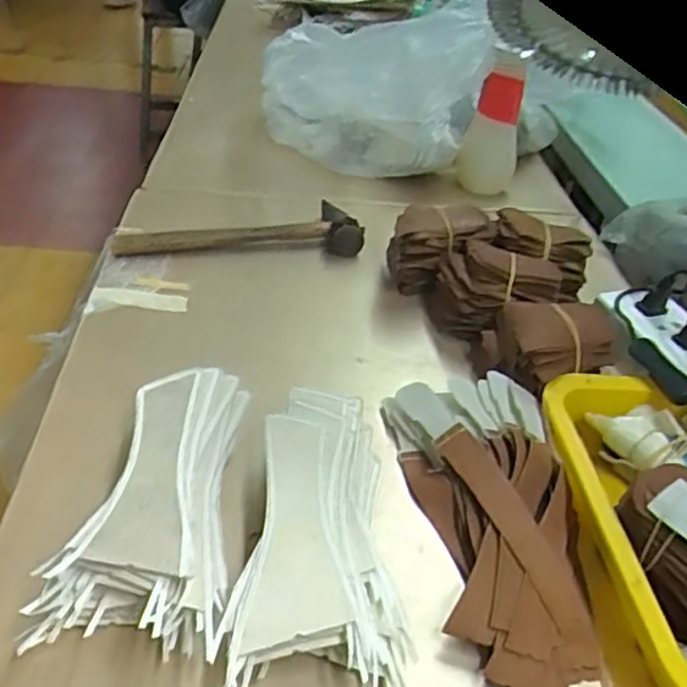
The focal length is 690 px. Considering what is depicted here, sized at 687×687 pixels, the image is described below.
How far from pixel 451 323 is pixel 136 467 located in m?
0.304

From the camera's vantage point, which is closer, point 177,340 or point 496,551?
point 496,551

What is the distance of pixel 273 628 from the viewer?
339 mm

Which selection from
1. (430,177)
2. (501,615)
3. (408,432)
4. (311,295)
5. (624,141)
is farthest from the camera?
(624,141)

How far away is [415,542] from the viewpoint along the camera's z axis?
0.430m

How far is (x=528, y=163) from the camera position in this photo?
0.962 meters

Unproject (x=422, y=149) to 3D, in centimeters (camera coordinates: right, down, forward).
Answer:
(9.2, -22.7, 80.7)

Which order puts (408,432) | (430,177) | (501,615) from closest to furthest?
(501,615), (408,432), (430,177)

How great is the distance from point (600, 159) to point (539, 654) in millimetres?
1105

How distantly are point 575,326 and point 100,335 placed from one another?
38.2 cm

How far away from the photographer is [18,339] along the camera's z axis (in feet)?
5.496

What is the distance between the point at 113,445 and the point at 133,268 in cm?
23.2

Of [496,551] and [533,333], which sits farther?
[533,333]

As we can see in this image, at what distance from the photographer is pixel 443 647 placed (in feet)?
1.251

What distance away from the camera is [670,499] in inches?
15.46

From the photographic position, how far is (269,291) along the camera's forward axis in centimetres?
64.5

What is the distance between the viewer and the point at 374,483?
18.36 inches

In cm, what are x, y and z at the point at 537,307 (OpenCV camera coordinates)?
(15.4, -2.9, 54.9)

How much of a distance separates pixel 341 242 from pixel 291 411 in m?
0.286

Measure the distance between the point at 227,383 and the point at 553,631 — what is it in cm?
25.5

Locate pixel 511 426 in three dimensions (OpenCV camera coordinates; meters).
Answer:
(0.116, 0.057, 0.477)

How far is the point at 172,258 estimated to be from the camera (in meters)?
0.660

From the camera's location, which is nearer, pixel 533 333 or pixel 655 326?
pixel 533 333
